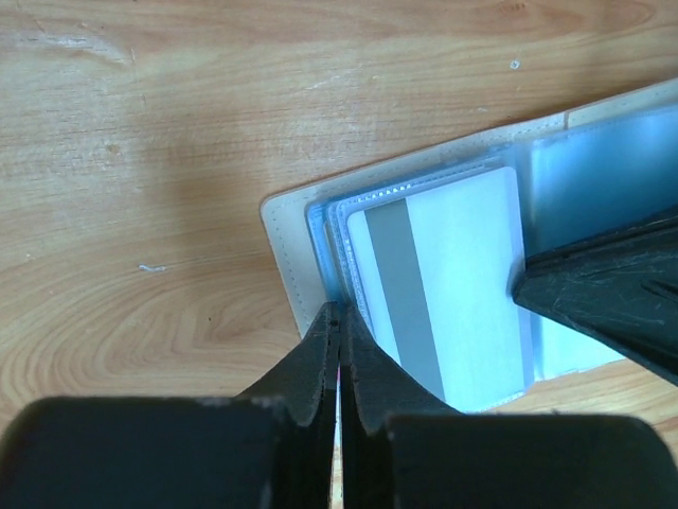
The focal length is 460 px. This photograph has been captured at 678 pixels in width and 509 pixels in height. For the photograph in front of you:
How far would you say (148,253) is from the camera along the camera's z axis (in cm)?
13.2

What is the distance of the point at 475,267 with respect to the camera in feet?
0.486

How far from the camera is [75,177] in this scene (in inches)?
4.70

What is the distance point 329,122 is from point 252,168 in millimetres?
26

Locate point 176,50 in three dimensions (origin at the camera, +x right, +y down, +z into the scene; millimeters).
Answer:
(-41, -51, 115)

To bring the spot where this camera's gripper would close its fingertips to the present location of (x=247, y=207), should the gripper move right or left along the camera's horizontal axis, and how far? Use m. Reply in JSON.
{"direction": "left", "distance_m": 0.027}

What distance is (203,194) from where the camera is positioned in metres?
0.130

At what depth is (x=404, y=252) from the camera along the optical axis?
141mm

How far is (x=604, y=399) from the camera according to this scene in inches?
8.75

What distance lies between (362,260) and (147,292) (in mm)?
65

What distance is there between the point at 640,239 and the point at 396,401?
0.329 ft

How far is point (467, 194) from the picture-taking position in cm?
14.0

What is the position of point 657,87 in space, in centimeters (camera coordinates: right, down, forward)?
(11.1, -5.8, 15.8)

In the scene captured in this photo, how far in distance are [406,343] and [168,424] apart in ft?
0.415

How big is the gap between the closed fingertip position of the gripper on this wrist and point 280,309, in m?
0.019

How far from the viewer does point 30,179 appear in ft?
0.382

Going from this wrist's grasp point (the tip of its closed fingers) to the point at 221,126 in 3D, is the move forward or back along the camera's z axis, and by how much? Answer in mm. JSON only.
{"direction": "back", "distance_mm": 25}

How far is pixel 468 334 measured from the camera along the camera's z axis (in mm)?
157

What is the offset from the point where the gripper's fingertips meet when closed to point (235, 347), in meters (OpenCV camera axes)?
(-0.034, 0.012, 0.003)

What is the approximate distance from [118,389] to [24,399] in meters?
0.026

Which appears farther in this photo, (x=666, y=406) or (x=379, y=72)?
(x=666, y=406)

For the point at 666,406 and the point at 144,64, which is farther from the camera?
the point at 666,406

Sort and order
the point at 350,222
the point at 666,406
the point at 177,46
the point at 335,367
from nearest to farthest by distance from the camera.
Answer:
1. the point at 335,367
2. the point at 177,46
3. the point at 350,222
4. the point at 666,406

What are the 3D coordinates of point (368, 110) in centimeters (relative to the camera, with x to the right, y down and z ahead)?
(0.9, -4.2, 13.4)

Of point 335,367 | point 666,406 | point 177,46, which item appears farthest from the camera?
point 666,406

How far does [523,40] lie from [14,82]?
5.48 inches

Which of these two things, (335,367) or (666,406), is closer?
(335,367)
